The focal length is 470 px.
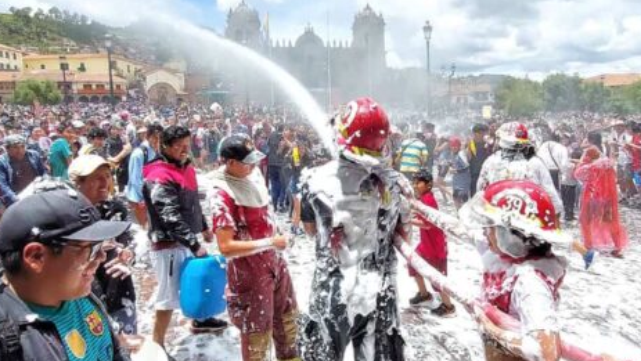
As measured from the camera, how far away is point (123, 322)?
12.4 ft

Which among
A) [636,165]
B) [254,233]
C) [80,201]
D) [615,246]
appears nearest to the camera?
[80,201]

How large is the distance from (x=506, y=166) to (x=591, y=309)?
2.05m

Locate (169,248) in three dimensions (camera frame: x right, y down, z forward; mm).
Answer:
(-1293, 581, 4235)

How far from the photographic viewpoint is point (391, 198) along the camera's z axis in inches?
110

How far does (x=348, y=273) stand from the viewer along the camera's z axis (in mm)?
2764

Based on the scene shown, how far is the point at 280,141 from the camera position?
11.3 meters

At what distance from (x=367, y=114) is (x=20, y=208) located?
166cm

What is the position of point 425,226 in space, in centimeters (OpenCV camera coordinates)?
(105, 45, 460)

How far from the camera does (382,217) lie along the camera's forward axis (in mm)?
2772

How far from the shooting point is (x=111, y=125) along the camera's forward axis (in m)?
15.8

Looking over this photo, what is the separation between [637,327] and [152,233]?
513 centimetres

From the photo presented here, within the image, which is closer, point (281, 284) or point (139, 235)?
point (281, 284)

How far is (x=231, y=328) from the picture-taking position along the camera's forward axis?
17.1 feet

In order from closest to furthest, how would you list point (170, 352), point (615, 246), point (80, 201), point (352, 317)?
point (80, 201)
point (352, 317)
point (170, 352)
point (615, 246)

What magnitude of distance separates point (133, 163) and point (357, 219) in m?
5.63

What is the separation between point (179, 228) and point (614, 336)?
4454mm

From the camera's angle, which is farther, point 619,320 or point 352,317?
point 619,320

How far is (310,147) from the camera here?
12.2 meters

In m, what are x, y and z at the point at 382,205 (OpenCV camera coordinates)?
(0.37, 0.14, 2.76)

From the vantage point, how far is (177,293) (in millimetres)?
4216

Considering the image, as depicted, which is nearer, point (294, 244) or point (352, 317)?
point (352, 317)

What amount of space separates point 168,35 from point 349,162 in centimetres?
3650
